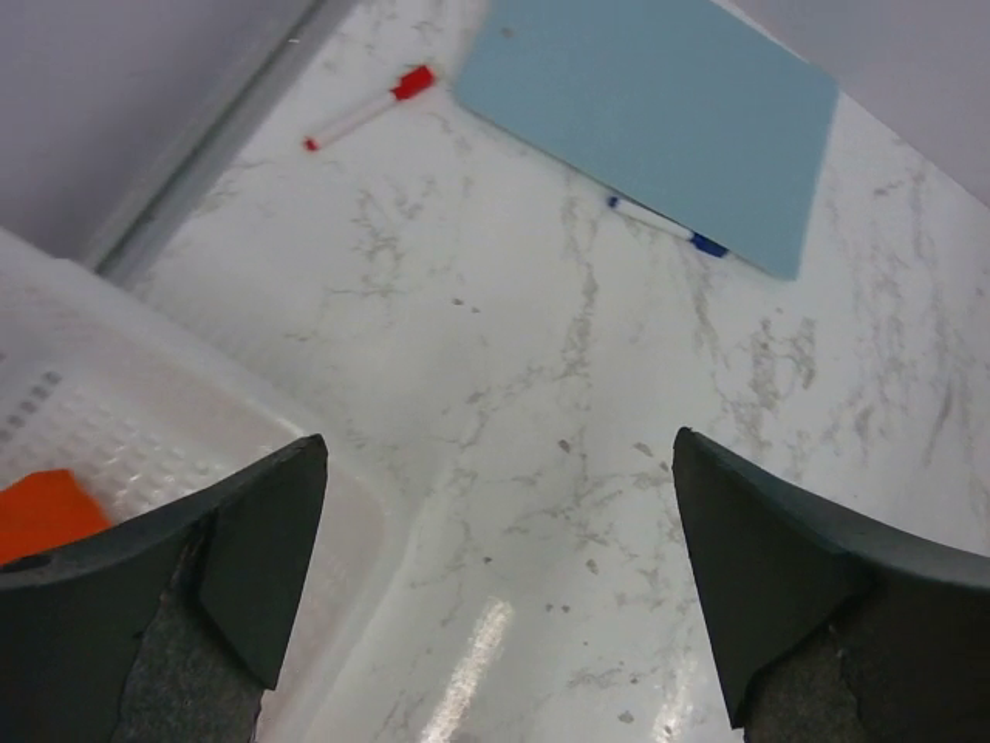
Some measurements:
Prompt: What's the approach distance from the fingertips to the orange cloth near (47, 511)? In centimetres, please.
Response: 6.0 centimetres

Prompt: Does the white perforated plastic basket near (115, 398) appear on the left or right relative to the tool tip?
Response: left

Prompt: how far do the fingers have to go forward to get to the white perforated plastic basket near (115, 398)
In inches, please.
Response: 5.1 inches

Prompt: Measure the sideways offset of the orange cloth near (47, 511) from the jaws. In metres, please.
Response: 0.230 metres left

